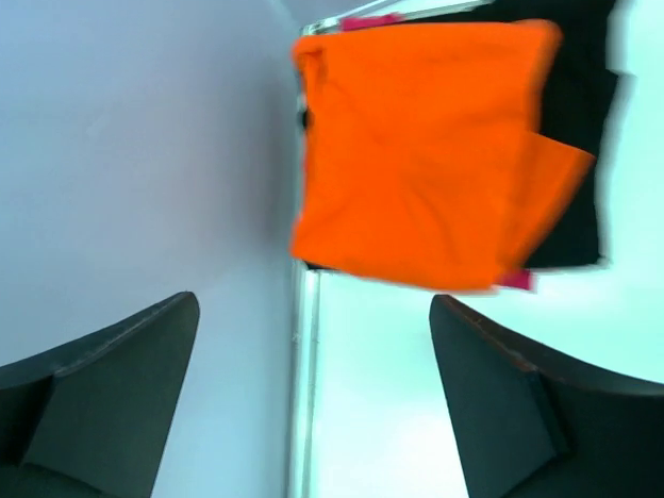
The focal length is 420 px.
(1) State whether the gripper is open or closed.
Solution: The gripper is open.
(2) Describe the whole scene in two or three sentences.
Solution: A bright orange folded cloth lies on top of a black one on a pale, shiny surface, with bits of pink-red showing at the edges of the stack. A smooth grey-blue surface fills the left side of the view. Two dark gripper fingers reach in from the lower corners.
(3) The orange t-shirt at (418, 152) — depth? Tell me briefly.
Solution: About 32.8 centimeters.
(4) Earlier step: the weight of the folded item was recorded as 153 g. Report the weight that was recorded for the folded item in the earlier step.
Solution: The recorded weight was 153 g.
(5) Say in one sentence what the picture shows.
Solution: The picture shows a small stack of folded fabric, with orange on top, seen between the two dark fingers of a gripper.
